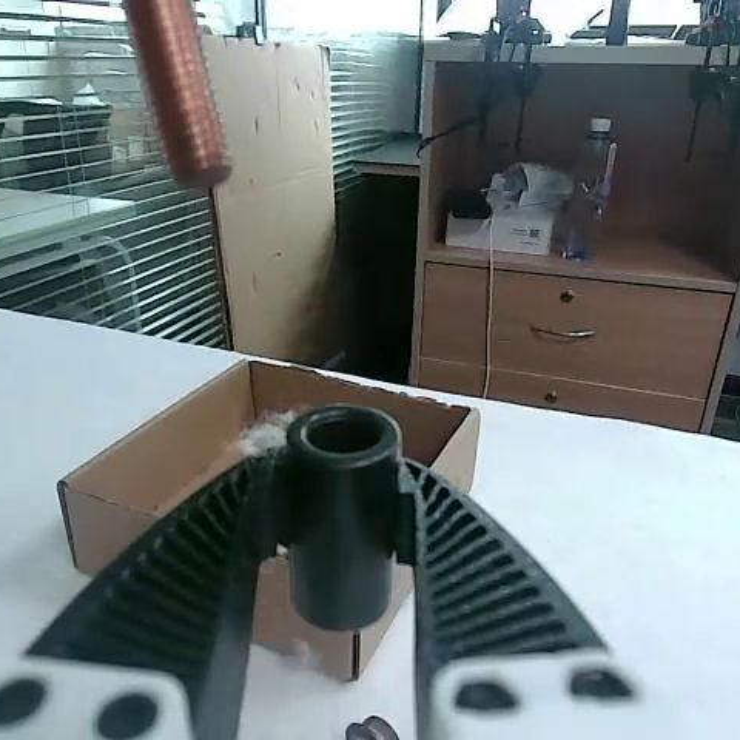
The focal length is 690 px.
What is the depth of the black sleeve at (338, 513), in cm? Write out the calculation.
Physical span ≈ 4.4 cm
Edges: (331, 629), (346, 406)
Span in pixels = sqrt((346 - 331)^2 + (629 - 406)^2) = 224 px
Depth = focal length * physical span / span in pixels = 690 * 4.4 / 224 = 13.6 cm
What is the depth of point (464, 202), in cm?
174.1
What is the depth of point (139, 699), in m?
0.073
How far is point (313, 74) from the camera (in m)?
1.878
